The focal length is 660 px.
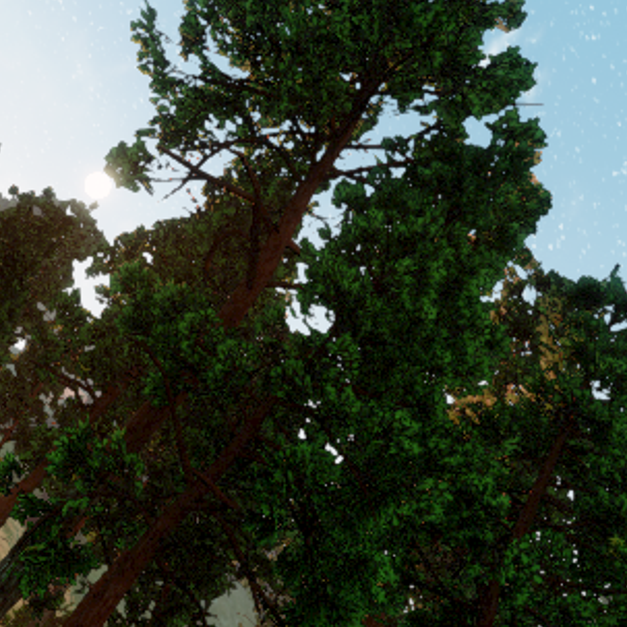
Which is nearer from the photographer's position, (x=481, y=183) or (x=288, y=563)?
(x=288, y=563)

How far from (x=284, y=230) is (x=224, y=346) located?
11288mm

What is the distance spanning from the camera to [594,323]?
2487cm

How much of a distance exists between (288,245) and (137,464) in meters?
13.0

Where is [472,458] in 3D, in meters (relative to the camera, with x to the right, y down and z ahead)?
(4.02, 3.64, 19.38)

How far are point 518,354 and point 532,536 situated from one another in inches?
879

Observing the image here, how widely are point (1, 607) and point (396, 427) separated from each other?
559 inches

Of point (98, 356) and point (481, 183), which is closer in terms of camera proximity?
point (481, 183)

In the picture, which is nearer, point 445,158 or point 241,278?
point 445,158

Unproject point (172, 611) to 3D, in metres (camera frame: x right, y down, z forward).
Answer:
(-6.48, 12.88, 30.84)

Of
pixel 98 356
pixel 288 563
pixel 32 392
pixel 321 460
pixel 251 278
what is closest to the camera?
pixel 321 460

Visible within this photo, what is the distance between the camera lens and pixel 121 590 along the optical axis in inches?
635

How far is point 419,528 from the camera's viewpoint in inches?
789

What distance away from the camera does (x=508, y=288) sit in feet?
159

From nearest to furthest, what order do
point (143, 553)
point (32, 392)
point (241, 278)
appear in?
point (143, 553) < point (241, 278) < point (32, 392)

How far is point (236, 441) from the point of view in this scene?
61.7ft

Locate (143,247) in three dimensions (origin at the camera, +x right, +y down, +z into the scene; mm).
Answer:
(-11177, -4449, 41866)

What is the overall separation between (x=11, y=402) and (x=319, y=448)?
119ft

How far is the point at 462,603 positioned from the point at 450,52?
695 inches

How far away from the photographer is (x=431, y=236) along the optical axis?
73.2 ft

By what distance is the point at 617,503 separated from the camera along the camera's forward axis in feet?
66.6

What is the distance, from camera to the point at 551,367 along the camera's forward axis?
2448cm

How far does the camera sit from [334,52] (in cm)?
2820
